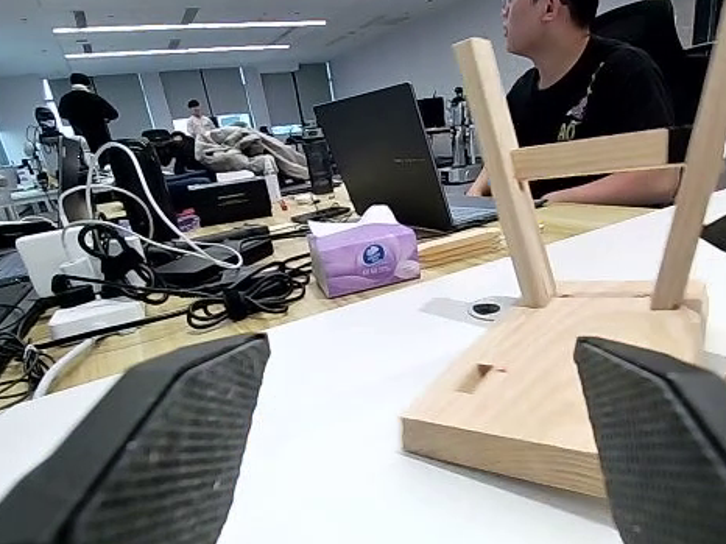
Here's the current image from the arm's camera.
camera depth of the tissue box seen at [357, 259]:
56 cm
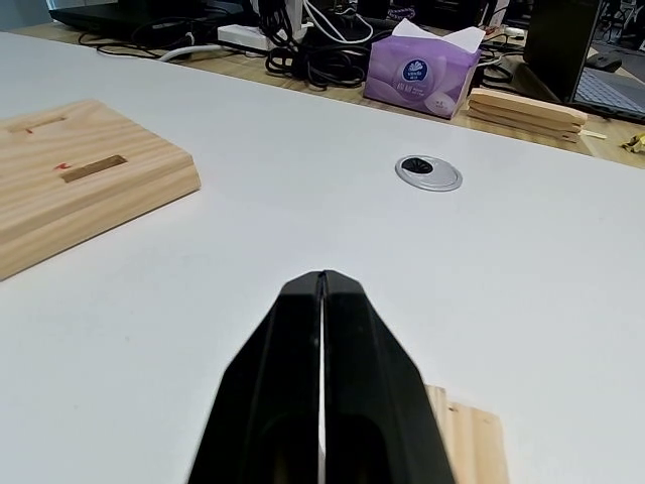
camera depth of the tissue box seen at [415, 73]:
37 cm
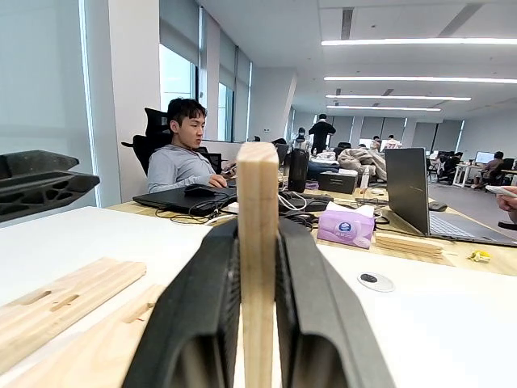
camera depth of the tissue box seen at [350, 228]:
57 cm
